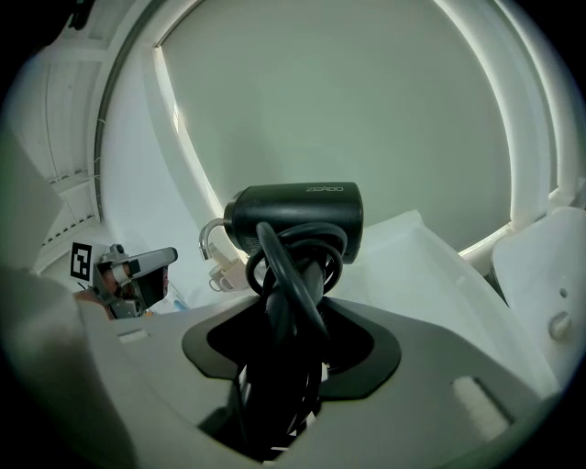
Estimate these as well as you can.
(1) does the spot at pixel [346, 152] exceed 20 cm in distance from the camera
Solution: Yep
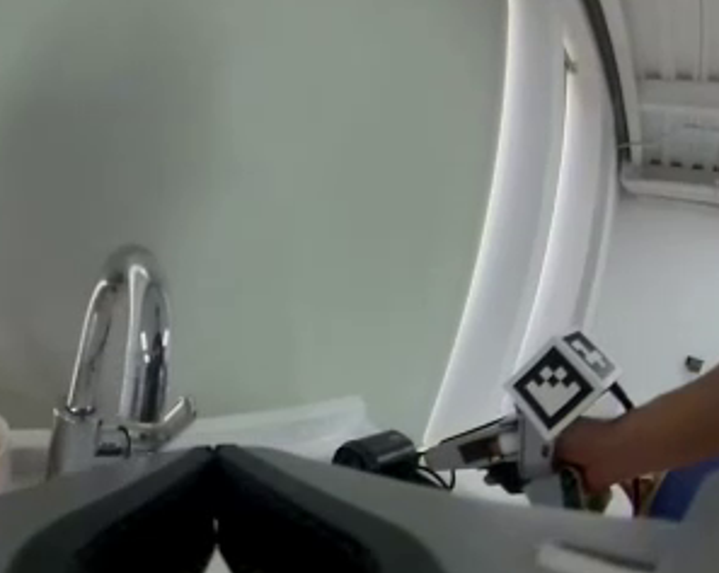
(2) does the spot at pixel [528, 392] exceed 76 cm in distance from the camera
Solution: Nope
